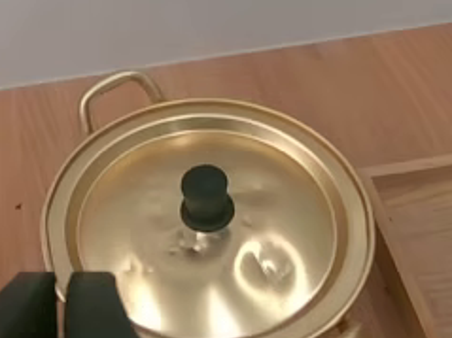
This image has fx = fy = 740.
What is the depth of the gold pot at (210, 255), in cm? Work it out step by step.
True size: about 16.6 cm
Opposite edges: (52, 192), (366, 282)
Apparent size = sqrt((366 - 52)^2 + (282 - 192)^2) = 327 px
Distance from the camera = focal length * true size / apparent size = 740 * 16.6 / 327 = 37.6 cm
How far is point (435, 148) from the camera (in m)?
0.494
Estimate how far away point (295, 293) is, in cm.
34.9
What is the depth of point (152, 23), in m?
0.543
